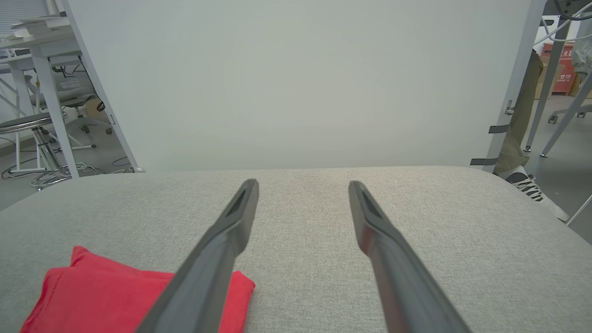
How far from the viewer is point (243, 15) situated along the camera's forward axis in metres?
0.563

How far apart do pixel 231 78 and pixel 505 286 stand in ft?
2.263

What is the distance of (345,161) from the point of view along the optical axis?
0.694 metres

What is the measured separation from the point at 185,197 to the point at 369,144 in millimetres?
492

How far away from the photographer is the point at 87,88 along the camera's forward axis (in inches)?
75.41

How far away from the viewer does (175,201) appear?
406mm

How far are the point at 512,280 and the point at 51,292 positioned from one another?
1.561 feet

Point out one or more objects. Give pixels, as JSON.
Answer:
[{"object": "striped shoe", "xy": [527, 187]}]

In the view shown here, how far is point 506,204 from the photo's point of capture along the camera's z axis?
1.131ft

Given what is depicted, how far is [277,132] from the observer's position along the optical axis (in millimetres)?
696

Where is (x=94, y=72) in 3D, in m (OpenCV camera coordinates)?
(-0.666, -0.309, 0.724)

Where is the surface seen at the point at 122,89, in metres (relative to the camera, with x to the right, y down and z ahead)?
(-0.575, -0.251, 0.738)

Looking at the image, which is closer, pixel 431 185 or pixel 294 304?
pixel 294 304

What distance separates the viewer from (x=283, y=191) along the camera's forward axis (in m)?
0.408

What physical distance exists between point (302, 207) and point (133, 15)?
722 mm

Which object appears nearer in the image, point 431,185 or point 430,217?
point 430,217

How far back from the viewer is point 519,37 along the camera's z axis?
0.468 meters

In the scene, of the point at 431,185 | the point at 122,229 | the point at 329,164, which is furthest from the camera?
the point at 329,164
